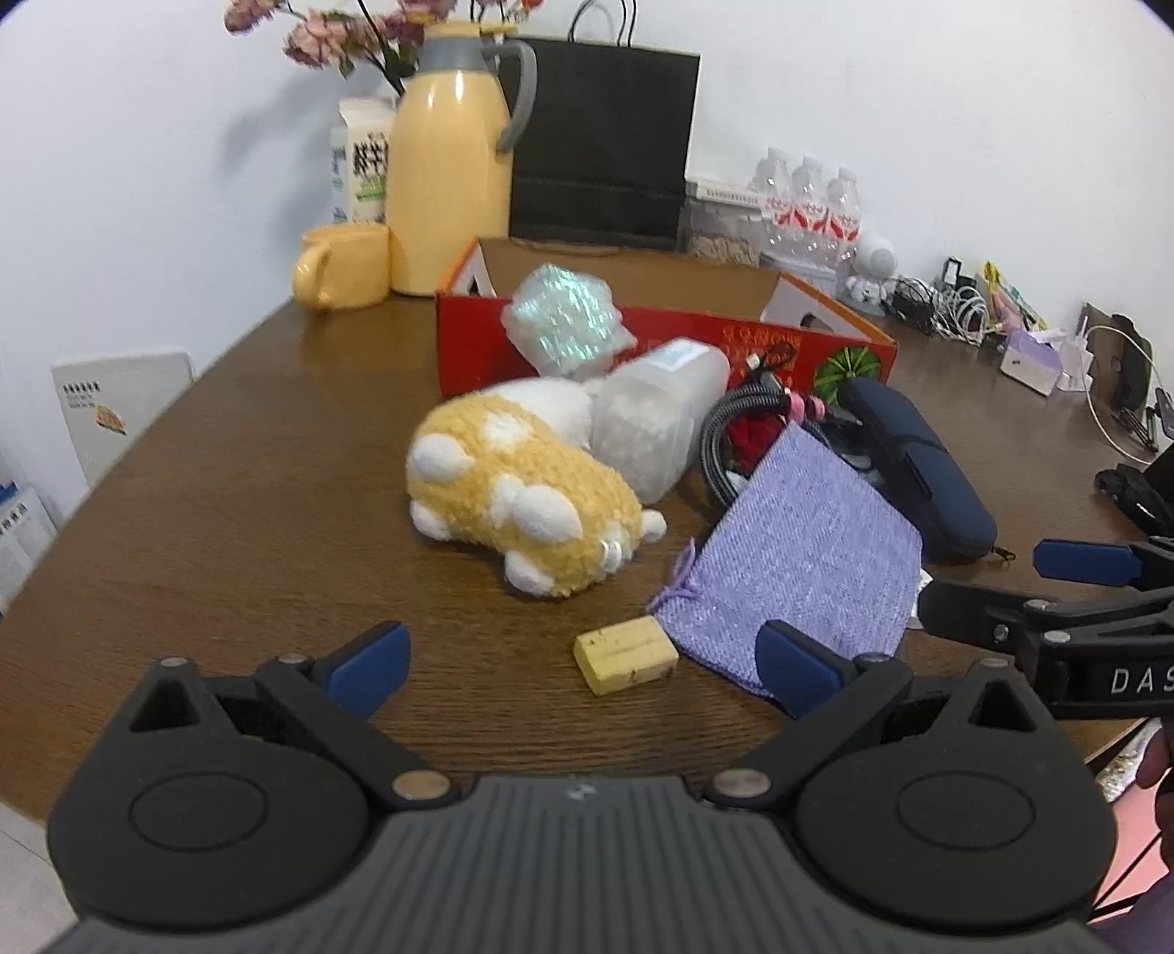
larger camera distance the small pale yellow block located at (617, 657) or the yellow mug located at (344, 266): The yellow mug.
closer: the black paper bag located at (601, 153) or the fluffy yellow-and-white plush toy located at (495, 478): The fluffy yellow-and-white plush toy.
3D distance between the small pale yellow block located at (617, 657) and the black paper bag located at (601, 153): 63.8 cm.
